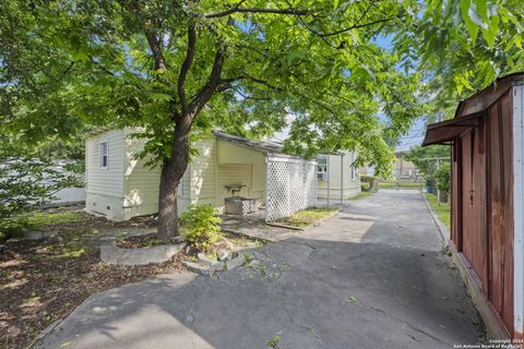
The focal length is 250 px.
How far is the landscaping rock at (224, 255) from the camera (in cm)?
498.8
